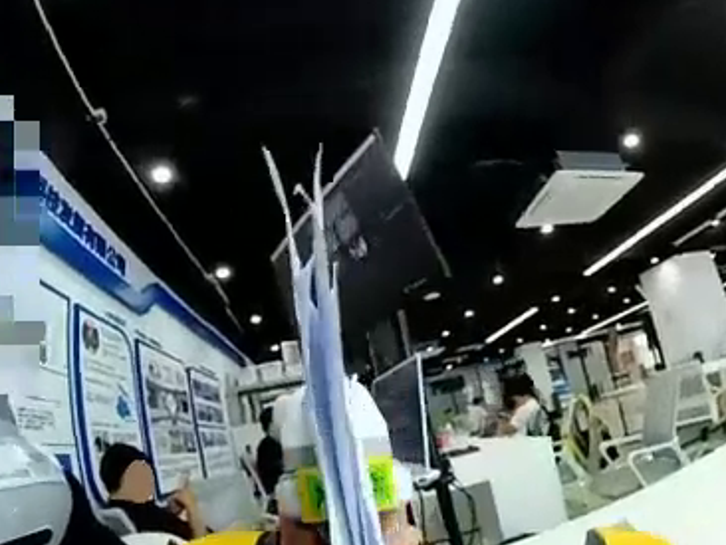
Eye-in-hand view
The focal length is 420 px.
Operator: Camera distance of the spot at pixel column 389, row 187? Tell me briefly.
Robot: Maybe 0.85 metres.
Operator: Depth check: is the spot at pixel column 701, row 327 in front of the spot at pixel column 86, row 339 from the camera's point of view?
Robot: No.
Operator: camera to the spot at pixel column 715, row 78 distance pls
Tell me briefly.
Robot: Close to 2.15 metres.
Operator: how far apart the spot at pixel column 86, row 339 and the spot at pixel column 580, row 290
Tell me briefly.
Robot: Straight line: 4.76 metres.
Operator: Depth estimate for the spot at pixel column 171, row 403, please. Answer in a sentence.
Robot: Its depth is about 2.88 metres.
